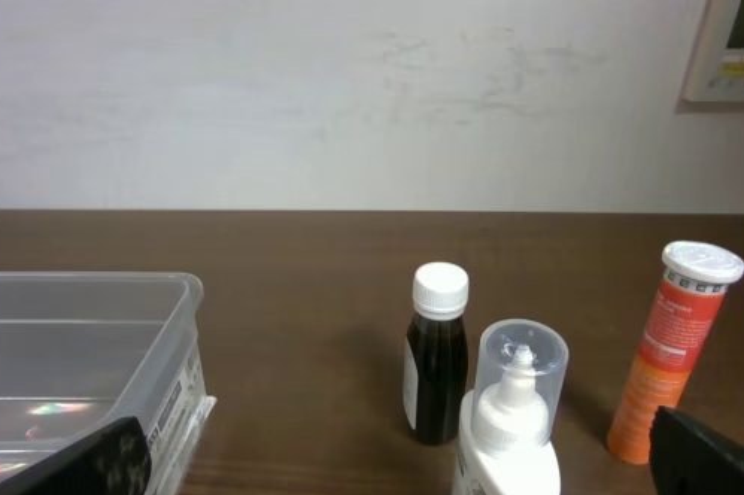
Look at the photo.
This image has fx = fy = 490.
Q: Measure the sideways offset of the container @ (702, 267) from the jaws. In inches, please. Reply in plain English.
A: The arm's lateral step to align the jaws with the container @ (702, 267) is 6.0 inches to the right.
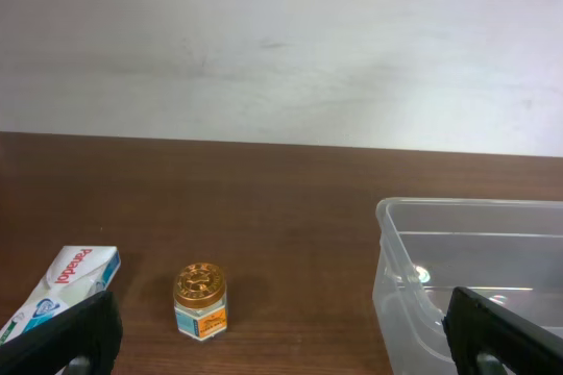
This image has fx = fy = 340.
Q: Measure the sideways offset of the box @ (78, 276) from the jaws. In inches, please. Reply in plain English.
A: The arm's lateral step to align the jaws with the box @ (78, 276) is 6.9 inches to the left.
